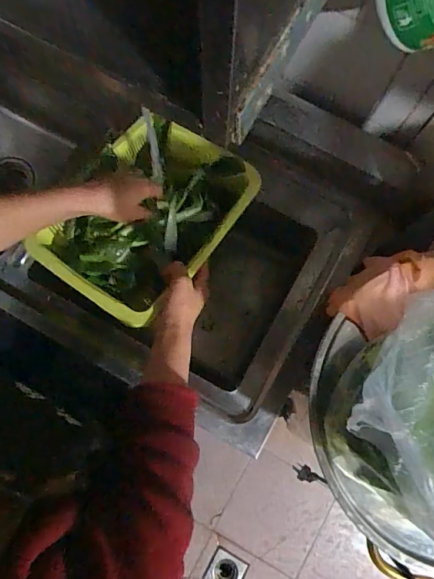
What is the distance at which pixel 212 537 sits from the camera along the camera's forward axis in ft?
4.584

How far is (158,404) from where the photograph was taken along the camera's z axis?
1.566 ft

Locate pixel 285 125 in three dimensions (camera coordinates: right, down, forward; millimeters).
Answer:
(106, -255, 654)

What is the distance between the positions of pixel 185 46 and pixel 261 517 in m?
1.415

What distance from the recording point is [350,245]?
0.701m

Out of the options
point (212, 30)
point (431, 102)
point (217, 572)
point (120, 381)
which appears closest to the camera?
point (212, 30)

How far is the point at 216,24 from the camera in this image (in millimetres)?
420

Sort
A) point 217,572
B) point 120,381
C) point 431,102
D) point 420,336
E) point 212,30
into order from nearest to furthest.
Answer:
point 420,336 → point 212,30 → point 431,102 → point 120,381 → point 217,572

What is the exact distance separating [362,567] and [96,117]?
155.0 cm

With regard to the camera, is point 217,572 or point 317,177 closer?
point 317,177

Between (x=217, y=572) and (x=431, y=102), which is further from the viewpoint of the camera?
(x=217, y=572)

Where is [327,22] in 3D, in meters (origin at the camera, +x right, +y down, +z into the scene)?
(0.137, -0.329, 0.517)

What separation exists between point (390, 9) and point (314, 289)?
0.419m

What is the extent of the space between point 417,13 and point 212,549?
1516 millimetres

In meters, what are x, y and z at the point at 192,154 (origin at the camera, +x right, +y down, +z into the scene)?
(-0.040, -0.220, 0.685)

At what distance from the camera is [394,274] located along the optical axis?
51.4 centimetres

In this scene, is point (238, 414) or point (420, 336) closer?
point (420, 336)

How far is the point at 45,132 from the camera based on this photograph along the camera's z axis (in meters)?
0.958

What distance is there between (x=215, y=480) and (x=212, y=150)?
1.148m

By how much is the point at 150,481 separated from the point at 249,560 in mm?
1232

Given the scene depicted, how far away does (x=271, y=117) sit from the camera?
2.123 feet

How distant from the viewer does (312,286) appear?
2.312ft

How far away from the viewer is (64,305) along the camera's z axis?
0.710 meters
